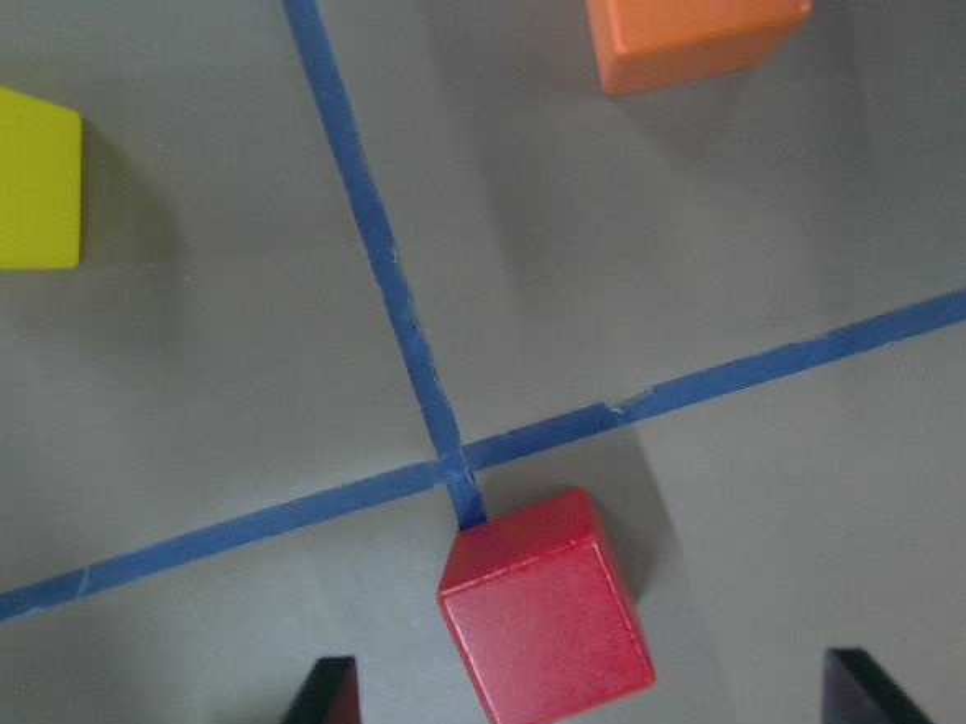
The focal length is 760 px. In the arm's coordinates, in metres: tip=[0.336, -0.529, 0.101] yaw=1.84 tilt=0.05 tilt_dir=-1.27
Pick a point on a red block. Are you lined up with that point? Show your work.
Red block: at (534, 603)
Going straight down, the gripper lands at: (582, 588)
Offset right in the image ~ -0.013 m
Offset up in the image ~ -0.004 m
Image right, in the arm's axes = (cos(yaw), sin(yaw)) = (cos(1.84), sin(1.84)) = (-0.266, 0.964)
Image up, in the arm's axes = (-sin(yaw), cos(yaw)) = (-0.964, -0.266)
Move = offset right * image right + offset up * image up = -0.013 * (-0.266, 0.964) + (-0.004) * (-0.964, -0.266) = (0.007, -0.011) m
Target = tip + move = (0.336, -0.529) + (0.007, -0.011) = (0.343, -0.540) m
Length of the move = sqrt(0.007**2 + (-0.011)**2) = 0.013 m
Lined up (within 0.02 m)? 0.013 < 0.02, so yes
